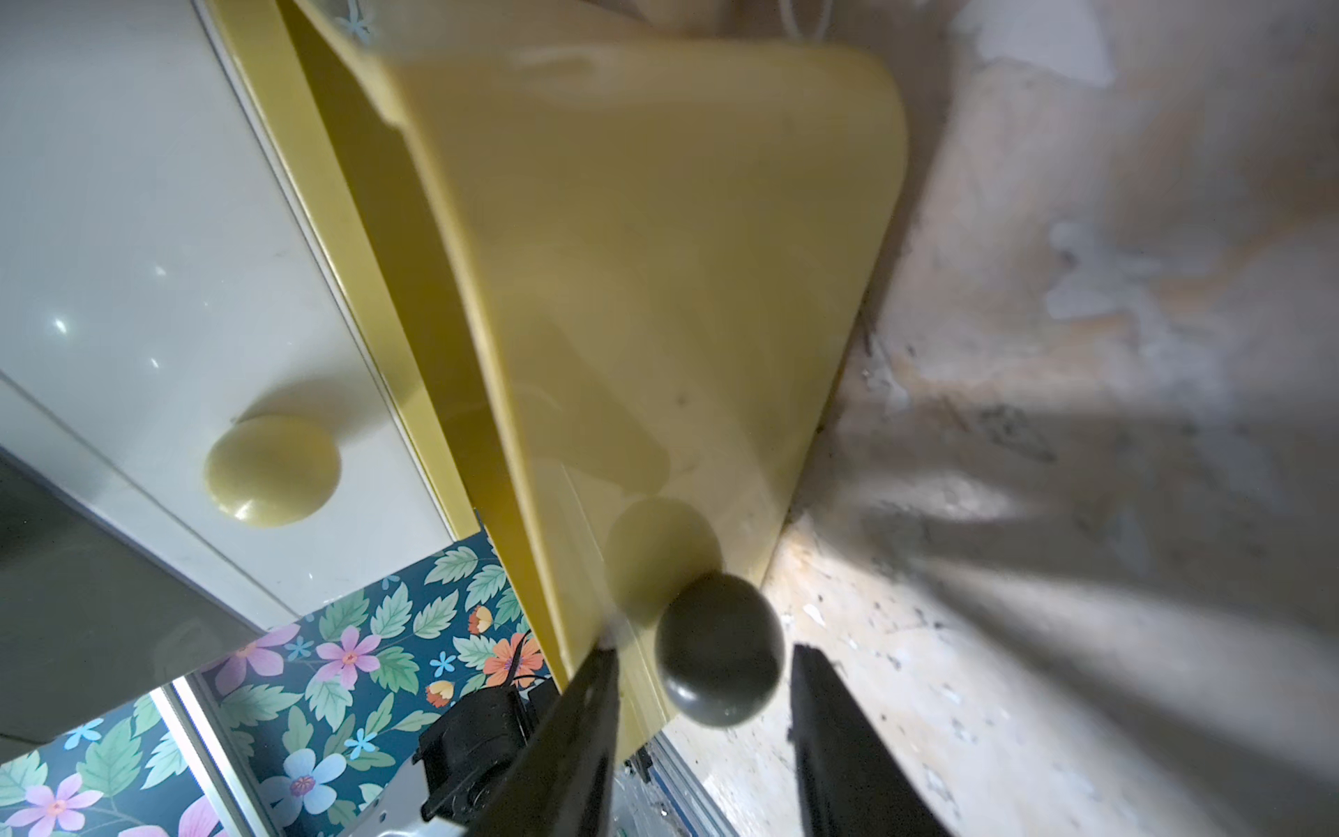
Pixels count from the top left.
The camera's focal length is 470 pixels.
Along the camera's left-right direction, which way would the grey knob at 718,635 have to move to get closer to the yellow knob at 272,466: left or right?
Answer:
Left
Shove the yellow knob at 272,466 away from the grey knob at 718,635: does it go left or right in this picture?
Answer:
Left
